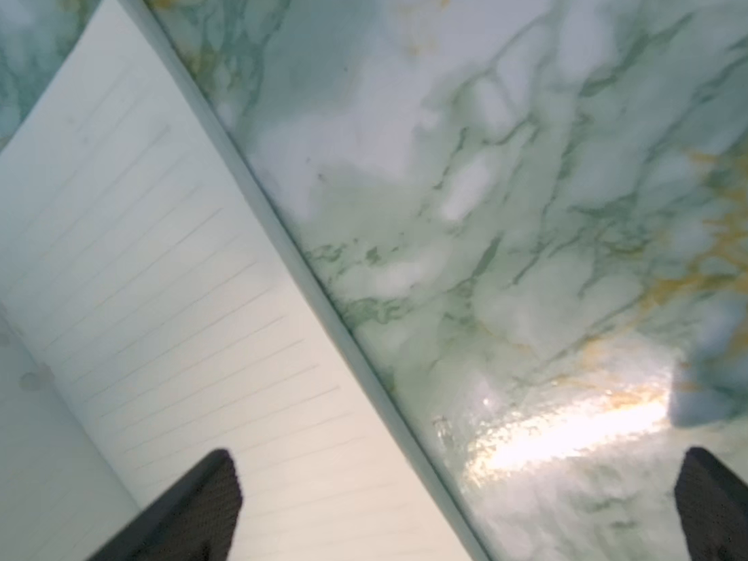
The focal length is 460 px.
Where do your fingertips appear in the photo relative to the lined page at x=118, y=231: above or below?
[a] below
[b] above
[a] below
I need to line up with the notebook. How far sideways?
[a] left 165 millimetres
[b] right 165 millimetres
[a] left 165 millimetres
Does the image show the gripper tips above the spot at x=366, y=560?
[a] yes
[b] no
[a] yes
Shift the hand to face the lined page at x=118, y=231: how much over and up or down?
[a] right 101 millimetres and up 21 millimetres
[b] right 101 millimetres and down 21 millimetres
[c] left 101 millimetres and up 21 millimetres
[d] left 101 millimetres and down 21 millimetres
[c] left 101 millimetres and up 21 millimetres
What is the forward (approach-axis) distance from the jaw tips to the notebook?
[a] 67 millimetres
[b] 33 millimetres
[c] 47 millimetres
[a] 67 millimetres
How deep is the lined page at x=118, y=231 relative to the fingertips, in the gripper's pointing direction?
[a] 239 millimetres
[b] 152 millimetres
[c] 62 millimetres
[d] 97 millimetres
[c] 62 millimetres
